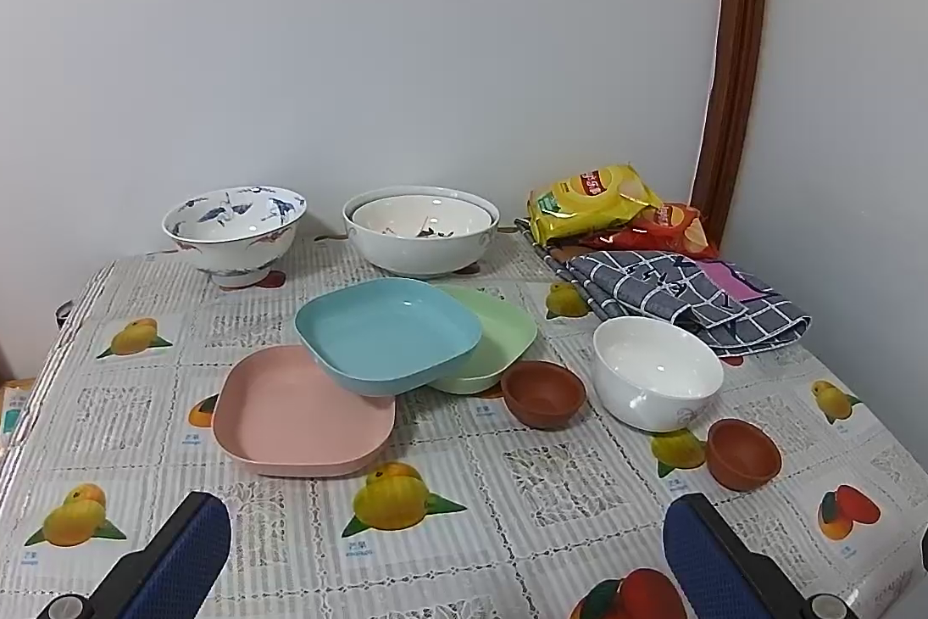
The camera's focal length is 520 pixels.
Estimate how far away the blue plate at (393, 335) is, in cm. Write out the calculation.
Real span ≈ 13.9 cm
Edges: (316, 358), (467, 308)
Span in pixels = √((467 - 316)² + (358 - 308)²) = 159 px
Depth = focal length × real span / span in pixels = 520 × 13.9 / 159 = 45.5 cm
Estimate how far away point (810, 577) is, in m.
0.301
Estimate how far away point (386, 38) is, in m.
0.601
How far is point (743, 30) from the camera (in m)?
0.651
